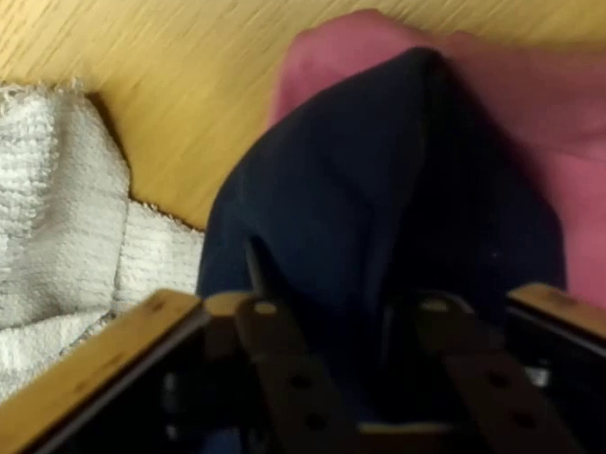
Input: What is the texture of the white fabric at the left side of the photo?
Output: Ribbed, looped terry-like texture
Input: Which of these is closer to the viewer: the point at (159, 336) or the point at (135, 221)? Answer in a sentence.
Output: In the comparison between the point at (159, 336) and the point at (135, 221), the closer to the camera is the point at (159, 336).
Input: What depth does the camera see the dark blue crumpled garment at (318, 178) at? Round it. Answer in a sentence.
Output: The dark blue crumpled garment at (318, 178) has a depth from the camera of 14 cm.
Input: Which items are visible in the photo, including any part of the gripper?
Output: White cloth, dark blue cloth, pink-red cloth, gripper jaws
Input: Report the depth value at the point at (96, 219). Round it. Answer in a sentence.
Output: From the viewpoint of this photo, the point at (96, 219) is 23 cm away.
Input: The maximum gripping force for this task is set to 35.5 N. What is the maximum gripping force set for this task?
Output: The maximum gripping force is set to 35.5 N.
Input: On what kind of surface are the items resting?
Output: The items are resting on a light brown surface with a wood-like grain.
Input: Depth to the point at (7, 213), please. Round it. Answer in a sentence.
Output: The distance from the camera to the point at (7, 213) is 19 cm.
